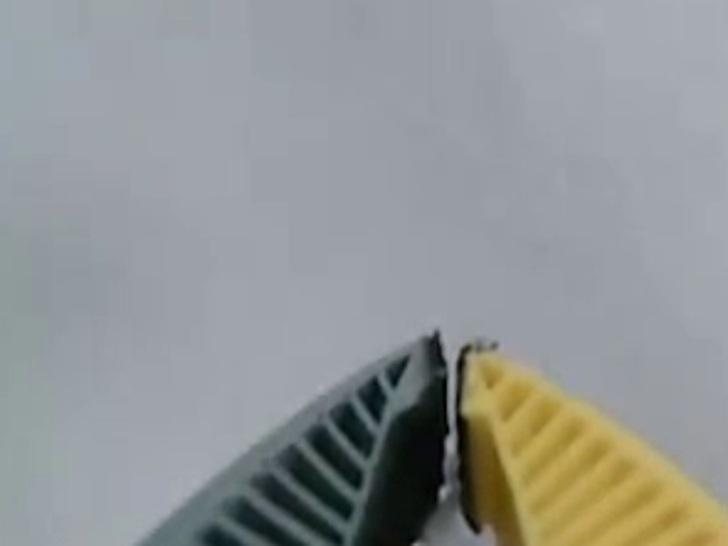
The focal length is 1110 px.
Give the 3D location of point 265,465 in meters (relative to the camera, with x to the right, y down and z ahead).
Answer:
(-0.009, 0.018, 0.111)

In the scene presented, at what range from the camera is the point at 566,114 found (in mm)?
207

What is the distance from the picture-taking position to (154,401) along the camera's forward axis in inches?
9.81

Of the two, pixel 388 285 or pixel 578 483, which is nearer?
pixel 578 483

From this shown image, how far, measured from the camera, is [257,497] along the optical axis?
0.106 meters

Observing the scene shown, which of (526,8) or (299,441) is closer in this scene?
(299,441)

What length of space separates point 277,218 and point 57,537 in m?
0.092

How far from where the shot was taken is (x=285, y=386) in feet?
0.783

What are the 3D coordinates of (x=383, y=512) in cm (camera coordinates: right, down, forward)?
(0.2, 2.3, 10.9)

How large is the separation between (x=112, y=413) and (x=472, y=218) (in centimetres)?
9.2

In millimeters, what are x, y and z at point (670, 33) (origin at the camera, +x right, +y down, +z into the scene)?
(56, -44, 197)

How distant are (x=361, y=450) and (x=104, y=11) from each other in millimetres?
144

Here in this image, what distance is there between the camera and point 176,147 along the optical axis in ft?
0.768

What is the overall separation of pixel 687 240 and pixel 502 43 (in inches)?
2.02

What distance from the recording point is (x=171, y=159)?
23.5 centimetres

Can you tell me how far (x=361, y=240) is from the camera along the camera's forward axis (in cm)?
22.6

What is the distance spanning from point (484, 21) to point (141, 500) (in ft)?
0.422

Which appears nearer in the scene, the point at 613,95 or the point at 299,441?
the point at 299,441

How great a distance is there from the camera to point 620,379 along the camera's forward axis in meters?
0.215

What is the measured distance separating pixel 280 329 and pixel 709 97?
3.91 inches

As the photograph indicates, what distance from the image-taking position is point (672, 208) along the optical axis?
0.204 metres
